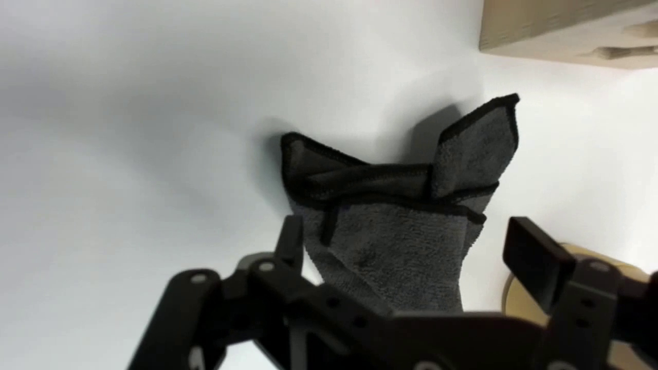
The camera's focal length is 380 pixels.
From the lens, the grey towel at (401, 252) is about 21.4 cm away.
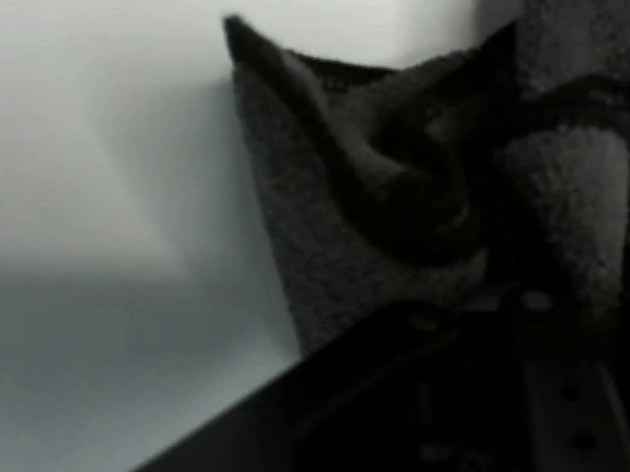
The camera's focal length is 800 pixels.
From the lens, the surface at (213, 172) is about 17.5 cm away.
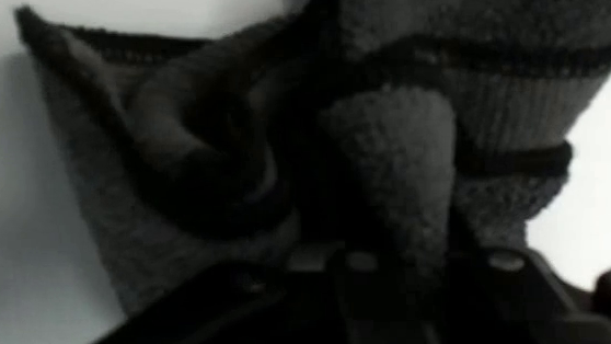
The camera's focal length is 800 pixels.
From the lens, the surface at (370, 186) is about 14.3 cm away.
